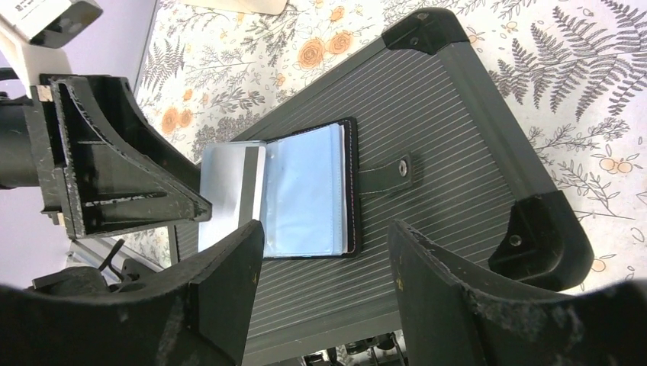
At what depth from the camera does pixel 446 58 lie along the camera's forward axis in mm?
217

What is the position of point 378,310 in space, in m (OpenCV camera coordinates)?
(0.034, 0.080, 0.214)

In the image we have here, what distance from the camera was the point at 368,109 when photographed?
0.799 feet

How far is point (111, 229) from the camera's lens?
220 millimetres

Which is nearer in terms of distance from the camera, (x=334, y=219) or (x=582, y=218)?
(x=334, y=219)

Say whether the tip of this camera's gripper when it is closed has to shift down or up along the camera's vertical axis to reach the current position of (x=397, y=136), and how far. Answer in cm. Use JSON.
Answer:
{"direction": "up", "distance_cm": 5.3}

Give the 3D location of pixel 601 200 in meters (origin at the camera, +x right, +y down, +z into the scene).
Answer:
(0.208, 0.011, 0.247)

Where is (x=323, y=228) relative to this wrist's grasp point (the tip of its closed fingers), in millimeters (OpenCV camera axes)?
(-2, 11, 85)

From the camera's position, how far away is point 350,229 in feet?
0.74

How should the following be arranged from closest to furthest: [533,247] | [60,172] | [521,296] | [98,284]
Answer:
1. [521,296]
2. [533,247]
3. [60,172]
4. [98,284]

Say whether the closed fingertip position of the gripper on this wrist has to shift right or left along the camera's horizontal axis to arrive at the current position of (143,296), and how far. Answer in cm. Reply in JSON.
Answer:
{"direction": "left", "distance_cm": 3.5}

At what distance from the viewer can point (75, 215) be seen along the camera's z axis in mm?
205

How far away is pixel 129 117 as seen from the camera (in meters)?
0.26

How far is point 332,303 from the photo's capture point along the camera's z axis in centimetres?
23.2

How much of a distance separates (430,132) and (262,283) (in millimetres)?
173

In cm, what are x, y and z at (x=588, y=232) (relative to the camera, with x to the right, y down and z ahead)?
(19.9, 3.5, 24.8)

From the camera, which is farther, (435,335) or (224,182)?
(224,182)

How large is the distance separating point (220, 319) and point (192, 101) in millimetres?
493

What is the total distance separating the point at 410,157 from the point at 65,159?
0.21 meters

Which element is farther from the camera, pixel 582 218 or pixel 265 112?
pixel 265 112

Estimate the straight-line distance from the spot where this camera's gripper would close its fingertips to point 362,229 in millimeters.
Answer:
84

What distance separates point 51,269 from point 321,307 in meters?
0.69

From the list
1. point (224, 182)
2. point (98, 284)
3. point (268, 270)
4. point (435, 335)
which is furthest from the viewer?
point (98, 284)

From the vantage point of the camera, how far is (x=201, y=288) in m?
0.08

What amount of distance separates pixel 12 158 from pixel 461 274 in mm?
267

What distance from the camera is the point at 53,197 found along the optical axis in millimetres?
210

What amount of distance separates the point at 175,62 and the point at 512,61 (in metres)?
0.51
